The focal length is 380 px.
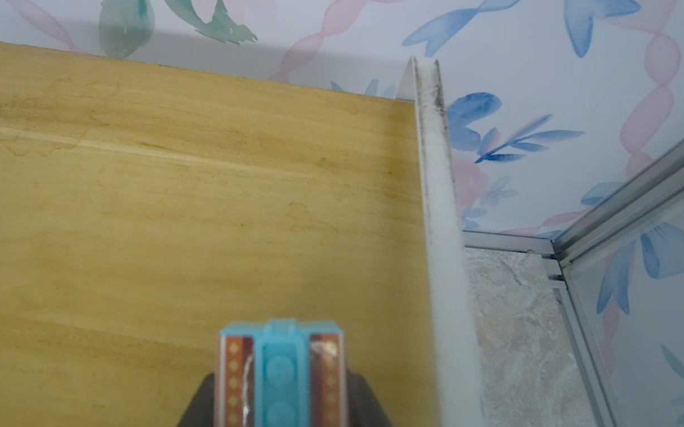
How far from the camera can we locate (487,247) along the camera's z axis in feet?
1.900

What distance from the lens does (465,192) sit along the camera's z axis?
1.732 feet

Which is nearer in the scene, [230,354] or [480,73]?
[230,354]

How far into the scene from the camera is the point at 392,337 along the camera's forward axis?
13.5 cm

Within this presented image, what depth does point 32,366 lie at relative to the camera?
0.107 m

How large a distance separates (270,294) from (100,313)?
5.7 cm

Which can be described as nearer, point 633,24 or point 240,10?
point 240,10

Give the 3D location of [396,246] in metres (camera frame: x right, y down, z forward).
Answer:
(0.020, 0.011, 0.153)

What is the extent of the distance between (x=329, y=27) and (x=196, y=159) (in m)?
0.218

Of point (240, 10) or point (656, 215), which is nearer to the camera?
point (240, 10)

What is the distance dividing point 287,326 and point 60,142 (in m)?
0.139

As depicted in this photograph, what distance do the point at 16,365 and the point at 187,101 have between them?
11.6 centimetres

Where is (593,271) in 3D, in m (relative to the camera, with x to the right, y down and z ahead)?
(0.341, 0.072, 0.594)

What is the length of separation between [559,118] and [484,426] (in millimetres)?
393

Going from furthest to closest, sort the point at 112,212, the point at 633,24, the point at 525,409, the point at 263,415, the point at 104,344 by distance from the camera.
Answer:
the point at 525,409, the point at 633,24, the point at 112,212, the point at 104,344, the point at 263,415

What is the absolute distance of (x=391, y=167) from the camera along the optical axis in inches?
6.73

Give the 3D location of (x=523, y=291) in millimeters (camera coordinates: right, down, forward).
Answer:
(229, 92, 546)

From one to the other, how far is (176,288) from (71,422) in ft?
0.147

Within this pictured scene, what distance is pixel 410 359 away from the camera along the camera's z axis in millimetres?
133

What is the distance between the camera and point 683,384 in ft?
1.570

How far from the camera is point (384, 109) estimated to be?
188 millimetres

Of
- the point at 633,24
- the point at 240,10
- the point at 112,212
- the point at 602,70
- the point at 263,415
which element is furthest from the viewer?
the point at 602,70

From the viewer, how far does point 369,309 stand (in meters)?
0.138
